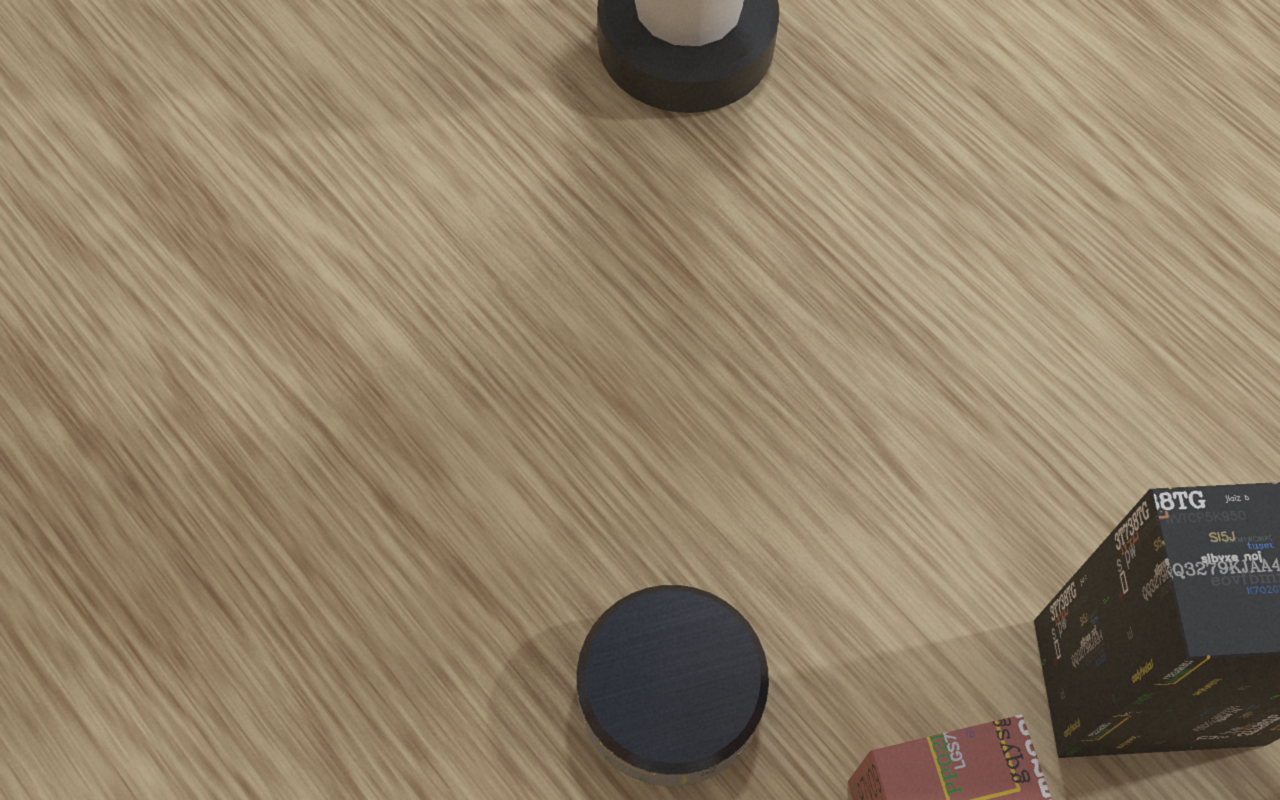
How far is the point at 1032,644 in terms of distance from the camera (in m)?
0.697

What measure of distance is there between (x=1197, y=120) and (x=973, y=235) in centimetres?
15.2

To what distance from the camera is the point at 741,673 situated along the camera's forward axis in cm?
65.3

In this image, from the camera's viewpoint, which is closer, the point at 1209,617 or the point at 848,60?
the point at 1209,617

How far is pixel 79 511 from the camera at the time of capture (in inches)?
28.22

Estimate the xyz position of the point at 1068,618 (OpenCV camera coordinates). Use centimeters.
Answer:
(18.7, 9.5, 65.0)

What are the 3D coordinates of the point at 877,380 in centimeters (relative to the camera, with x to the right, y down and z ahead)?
(12.0, -1.0, 75.4)

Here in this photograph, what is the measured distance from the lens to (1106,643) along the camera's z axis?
603 mm

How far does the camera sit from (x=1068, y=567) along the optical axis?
0.713 meters

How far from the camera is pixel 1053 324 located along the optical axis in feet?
2.524

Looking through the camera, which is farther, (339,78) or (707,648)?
(339,78)

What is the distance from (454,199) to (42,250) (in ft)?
0.708

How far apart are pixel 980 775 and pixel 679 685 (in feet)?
0.434

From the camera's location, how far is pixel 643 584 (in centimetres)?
70.6

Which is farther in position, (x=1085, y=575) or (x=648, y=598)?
(x=648, y=598)

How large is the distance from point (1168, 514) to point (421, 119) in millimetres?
459

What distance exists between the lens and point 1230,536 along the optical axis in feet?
1.775
